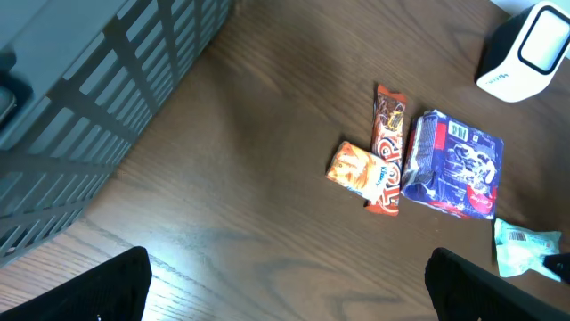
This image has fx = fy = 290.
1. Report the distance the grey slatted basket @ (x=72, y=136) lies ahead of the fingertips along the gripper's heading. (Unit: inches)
3.6 in.
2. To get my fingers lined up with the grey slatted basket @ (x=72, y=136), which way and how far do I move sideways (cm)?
Left by 13.0 cm.
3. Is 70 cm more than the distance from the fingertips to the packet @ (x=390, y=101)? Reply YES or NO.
YES.
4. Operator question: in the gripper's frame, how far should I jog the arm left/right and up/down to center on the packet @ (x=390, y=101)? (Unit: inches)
Right by 5.8 in, down by 1.2 in.
